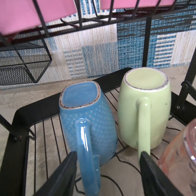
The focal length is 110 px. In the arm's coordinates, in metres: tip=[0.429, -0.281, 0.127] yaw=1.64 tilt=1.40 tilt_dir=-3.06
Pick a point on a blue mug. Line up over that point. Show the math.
Blue mug: at (87, 115)
Going straight down, the gripper lands at: (114, 192)
Error right in the picture ≈ -0.023 m
Error up in the picture ≈ 0.037 m
Picture right, in the arm's axes = (cos(yaw), sin(yaw)) = (cos(1.64), sin(1.64)) = (-0.069, 0.998)
Picture up, in the arm's axes = (-sin(yaw), cos(yaw)) = (-0.998, -0.069)
Move = error right * picture right + error up * picture up = -0.023 * (-0.069, 0.998) + 0.037 * (-0.998, -0.069) = (-0.035, -0.026) m
Target = tip + move = (0.429, -0.281) + (-0.035, -0.026) = (0.394, -0.307) m
Distance to move = sqrt((-0.035)^2 + (-0.026)^2) = 0.044 m
Lined up already (within 0.02 m)? 0.044 >= 0.02, so no
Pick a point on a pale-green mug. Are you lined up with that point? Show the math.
Pale-green mug: at (143, 108)
Going straight down, the gripper lands at: (114, 192)
Error right in the picture ≈ 0.041 m
Error up in the picture ≈ 0.047 m
Picture right, in the arm's axes = (cos(yaw), sin(yaw)) = (cos(1.64), sin(1.64)) = (-0.069, 0.998)
Picture up, in the arm's axes = (-sin(yaw), cos(yaw)) = (-0.998, -0.069)
Move = error right * picture right + error up * picture up = 0.041 * (-0.069, 0.998) + 0.047 * (-0.998, -0.069) = (-0.050, 0.038) m
Target = tip + move = (0.429, -0.281) + (-0.050, 0.038) = (0.379, -0.243) m
Distance to move = sqrt((-0.050)^2 + 0.038^2) = 0.063 m
Lined up (within 0.02 m)? 0.063 >= 0.02, so no
